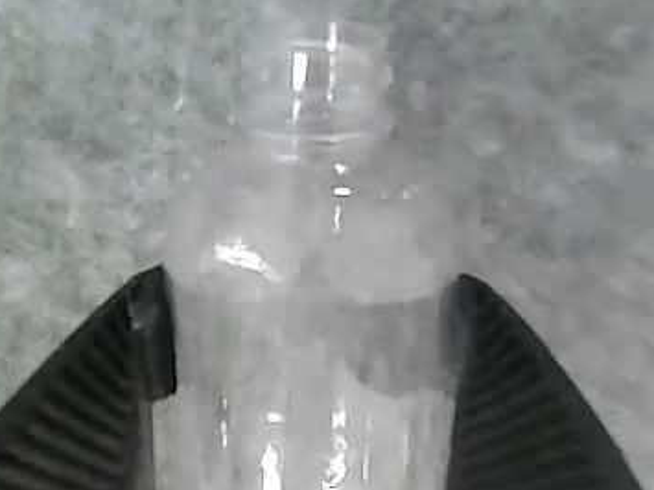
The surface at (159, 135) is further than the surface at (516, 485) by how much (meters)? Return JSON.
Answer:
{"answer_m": 0.05}
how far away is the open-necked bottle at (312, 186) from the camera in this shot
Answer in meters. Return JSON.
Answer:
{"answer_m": 0.13}
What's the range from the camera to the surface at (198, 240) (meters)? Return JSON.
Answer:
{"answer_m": 0.13}
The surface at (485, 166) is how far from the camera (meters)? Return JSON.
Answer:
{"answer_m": 0.15}
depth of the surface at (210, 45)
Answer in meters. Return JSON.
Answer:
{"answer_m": 0.14}
